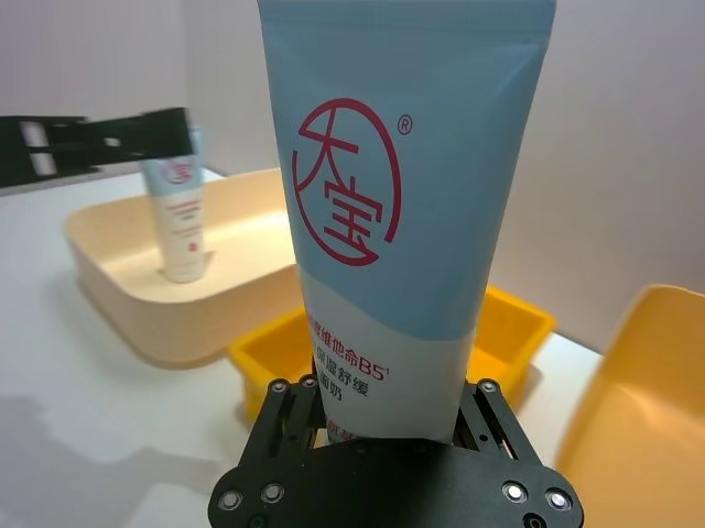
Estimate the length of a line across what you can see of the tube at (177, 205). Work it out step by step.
Real size: about 5.3 cm
Endpoints: (152, 207), (201, 204)
Apparent size = sqrt((201 - 152)^2 + (207 - 204)^2) = 49 px
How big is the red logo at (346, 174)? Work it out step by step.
Real size: about 3.5 cm
Endpoints: (346, 98), (346, 263)
Apparent size = 263 - 98 = 165 px
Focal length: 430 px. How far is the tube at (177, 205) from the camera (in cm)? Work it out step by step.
Depth = focal length * real size / apparent size = 430 * 5.3 / 49 = 46.5 cm
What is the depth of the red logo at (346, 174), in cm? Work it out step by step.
Depth = focal length * real size / apparent size = 430 * 3.5 / 165 = 9.1 cm
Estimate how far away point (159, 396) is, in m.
0.368
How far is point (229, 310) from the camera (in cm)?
39.1
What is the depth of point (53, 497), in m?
0.287
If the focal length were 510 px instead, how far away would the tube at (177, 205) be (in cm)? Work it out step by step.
Depth = focal length * real size / apparent size = 510 * 5.3 / 49 = 55.2 cm
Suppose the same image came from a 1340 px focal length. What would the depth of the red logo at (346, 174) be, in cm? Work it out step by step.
Depth = focal length * real size / apparent size = 1340 * 3.5 / 165 = 28.4 cm
